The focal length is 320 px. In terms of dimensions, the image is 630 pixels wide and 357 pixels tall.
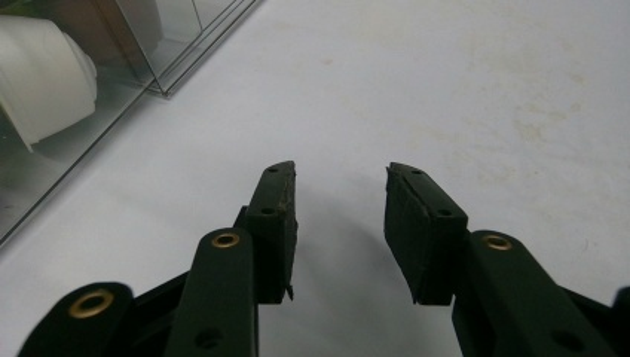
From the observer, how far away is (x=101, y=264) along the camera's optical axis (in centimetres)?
11.5

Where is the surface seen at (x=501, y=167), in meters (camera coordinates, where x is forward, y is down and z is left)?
(0.132, -0.004, -0.077)

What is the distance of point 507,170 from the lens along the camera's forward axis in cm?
13.1

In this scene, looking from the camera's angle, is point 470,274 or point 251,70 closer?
point 470,274

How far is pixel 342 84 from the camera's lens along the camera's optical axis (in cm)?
16.3

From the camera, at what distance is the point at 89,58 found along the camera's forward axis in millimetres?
131

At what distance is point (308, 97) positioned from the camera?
15.8 centimetres

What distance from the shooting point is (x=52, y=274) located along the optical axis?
114 mm

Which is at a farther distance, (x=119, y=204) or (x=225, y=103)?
(x=225, y=103)

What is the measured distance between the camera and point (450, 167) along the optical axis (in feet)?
0.437

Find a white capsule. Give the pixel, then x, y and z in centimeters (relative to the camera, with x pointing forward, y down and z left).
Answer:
(45, 73), at (11.3, -3.7, 9.5)

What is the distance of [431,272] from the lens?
0.239ft

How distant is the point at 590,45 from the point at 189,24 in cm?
21.2

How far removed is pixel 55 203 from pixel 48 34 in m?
0.064

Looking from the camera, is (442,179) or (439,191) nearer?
(439,191)

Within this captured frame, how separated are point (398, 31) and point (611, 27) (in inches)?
4.68

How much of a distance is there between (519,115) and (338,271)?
112 millimetres

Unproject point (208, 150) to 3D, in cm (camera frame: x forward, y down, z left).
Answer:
(14.2, -1.2, 4.6)
